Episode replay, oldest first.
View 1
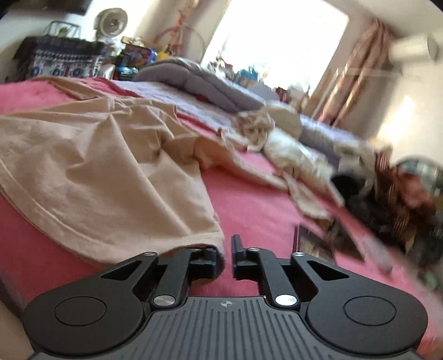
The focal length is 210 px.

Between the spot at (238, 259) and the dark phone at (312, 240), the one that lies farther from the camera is the dark phone at (312, 240).
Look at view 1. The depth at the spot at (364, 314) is 41 mm.
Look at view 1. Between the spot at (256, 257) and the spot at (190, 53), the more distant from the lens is the spot at (190, 53).
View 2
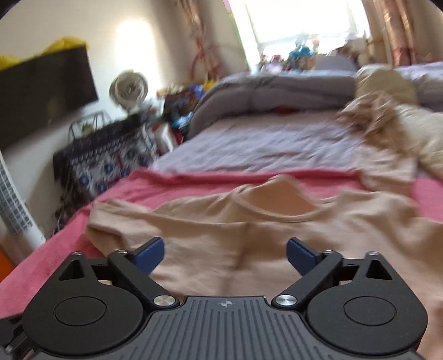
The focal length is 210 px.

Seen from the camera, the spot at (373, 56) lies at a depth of 1313 mm.
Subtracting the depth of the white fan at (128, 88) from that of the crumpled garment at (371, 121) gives -709 mm.
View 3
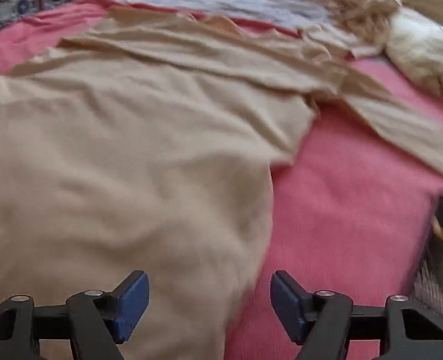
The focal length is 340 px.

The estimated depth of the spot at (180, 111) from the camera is 297 mm.
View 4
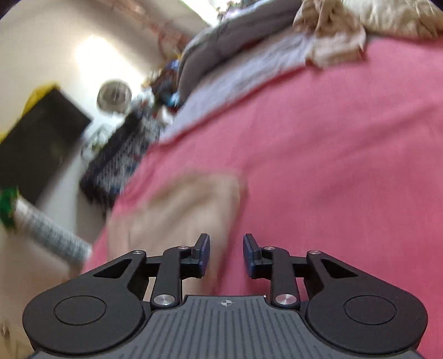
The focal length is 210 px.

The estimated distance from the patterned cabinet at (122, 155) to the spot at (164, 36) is 1583 mm.
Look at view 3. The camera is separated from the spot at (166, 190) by 220 mm.
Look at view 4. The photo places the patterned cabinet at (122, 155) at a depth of 1324 mm.
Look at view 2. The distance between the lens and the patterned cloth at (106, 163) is 1184 mm.
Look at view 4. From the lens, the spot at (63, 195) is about 1154 mm away.
